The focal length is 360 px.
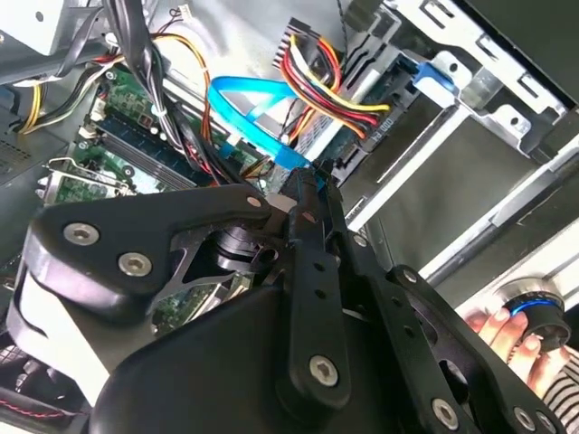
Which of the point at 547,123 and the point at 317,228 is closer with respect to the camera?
the point at 317,228

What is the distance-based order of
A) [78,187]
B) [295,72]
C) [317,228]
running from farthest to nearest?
[78,187] > [295,72] > [317,228]

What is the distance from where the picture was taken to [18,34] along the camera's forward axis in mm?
140

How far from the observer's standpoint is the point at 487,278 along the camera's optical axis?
172 mm

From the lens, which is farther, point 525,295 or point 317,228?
point 525,295

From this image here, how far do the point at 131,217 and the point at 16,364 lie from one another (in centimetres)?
32.2

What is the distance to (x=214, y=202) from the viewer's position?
0.328ft

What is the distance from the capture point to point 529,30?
0.385 ft

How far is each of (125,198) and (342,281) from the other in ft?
0.22

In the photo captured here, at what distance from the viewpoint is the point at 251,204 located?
4.41 inches

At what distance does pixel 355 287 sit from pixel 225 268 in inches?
1.53

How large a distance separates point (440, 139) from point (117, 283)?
0.472ft

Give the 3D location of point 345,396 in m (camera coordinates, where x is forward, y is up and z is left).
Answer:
(0.061, -0.031, -0.010)

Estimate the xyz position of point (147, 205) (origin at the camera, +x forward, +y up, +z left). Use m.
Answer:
(0.085, 0.002, 0.034)

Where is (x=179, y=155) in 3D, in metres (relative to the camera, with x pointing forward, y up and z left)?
(0.311, 0.052, 0.094)

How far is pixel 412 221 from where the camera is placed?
257 mm

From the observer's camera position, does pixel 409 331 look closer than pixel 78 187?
Yes

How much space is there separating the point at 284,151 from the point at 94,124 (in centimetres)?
19.7

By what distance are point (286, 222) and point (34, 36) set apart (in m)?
0.12

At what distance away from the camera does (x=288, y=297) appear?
79 millimetres

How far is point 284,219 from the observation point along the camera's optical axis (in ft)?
0.39

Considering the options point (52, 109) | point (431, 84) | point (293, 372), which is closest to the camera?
point (293, 372)

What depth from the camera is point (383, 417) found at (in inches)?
2.66
